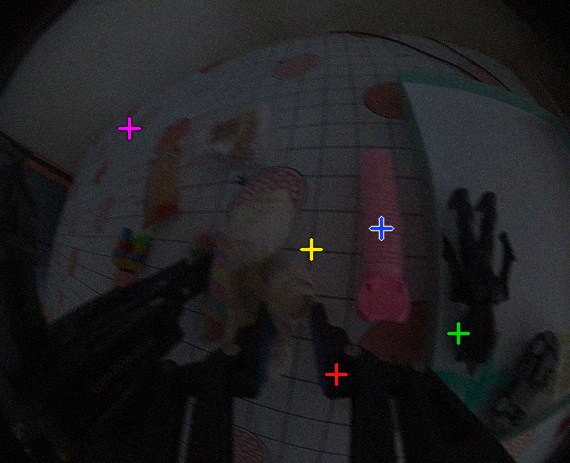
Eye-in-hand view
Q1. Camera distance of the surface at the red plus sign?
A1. It's about 6.5 centimetres away.

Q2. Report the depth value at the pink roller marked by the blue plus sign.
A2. Maybe 11.2 centimetres.

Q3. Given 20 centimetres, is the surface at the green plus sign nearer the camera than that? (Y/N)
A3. Y

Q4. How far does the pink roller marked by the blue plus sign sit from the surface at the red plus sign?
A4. Close to 8.0 centimetres.

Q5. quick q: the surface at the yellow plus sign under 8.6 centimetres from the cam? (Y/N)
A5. N

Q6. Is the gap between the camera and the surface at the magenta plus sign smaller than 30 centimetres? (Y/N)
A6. N

